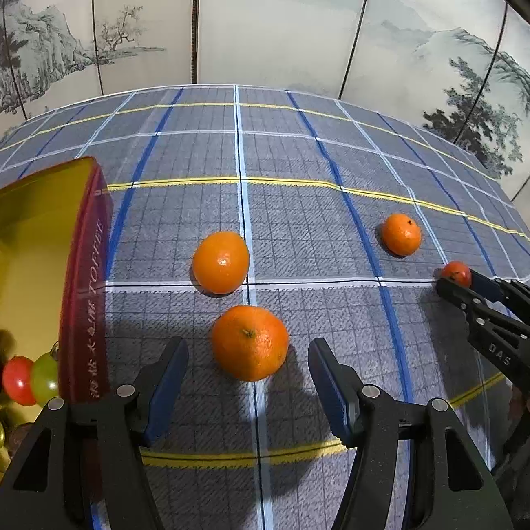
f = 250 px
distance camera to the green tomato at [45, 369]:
93 millimeters.
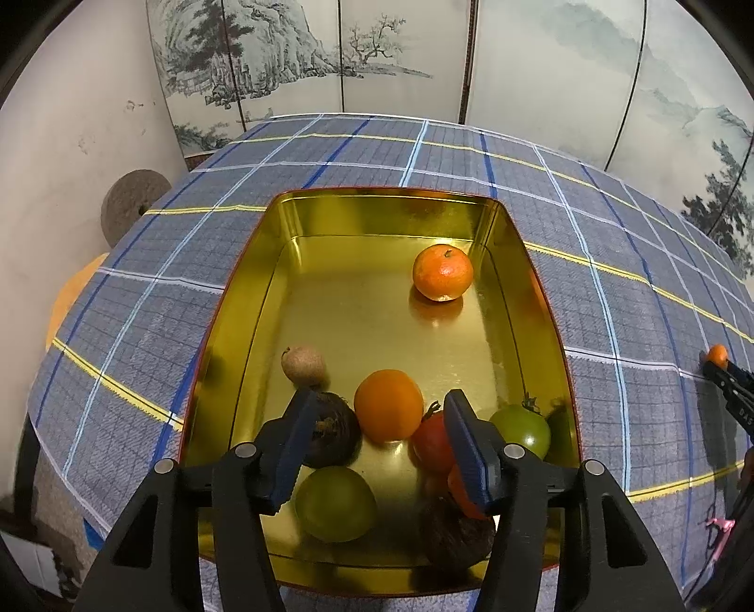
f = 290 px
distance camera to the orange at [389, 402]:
127 millimeters.
